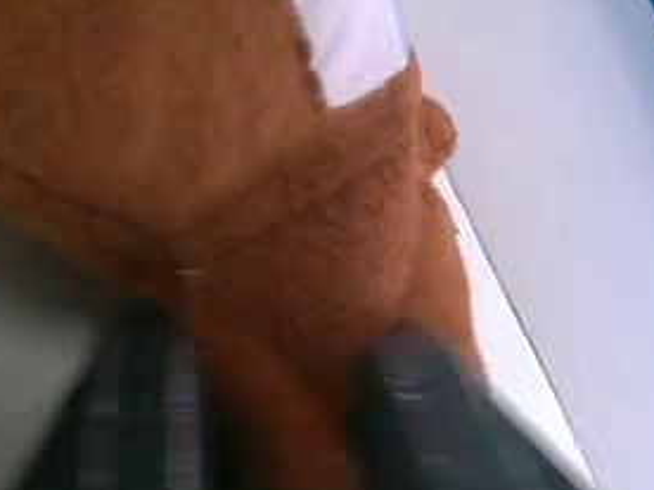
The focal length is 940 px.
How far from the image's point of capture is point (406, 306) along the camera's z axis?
0.099 m

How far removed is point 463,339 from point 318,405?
0.085ft

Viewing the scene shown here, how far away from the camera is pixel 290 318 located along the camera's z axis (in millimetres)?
88

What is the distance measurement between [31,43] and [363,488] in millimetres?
49

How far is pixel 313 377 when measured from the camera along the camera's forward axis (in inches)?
3.48

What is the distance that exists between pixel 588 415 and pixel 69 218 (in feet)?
0.505

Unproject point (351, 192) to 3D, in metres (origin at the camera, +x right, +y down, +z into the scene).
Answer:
(0.002, -0.005, 0.092)

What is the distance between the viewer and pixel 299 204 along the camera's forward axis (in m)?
0.089

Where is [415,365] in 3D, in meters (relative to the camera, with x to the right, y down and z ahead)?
(0.008, 0.011, 0.090)

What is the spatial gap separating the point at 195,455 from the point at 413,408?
2.1 centimetres

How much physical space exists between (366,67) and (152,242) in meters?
0.027

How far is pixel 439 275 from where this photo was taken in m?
0.104

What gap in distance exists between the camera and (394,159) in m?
0.096

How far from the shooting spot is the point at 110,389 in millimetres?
78

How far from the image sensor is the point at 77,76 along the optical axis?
79 mm

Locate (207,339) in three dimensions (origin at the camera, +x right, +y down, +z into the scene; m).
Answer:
(-0.011, 0.009, 0.088)

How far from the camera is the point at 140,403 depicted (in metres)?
0.077
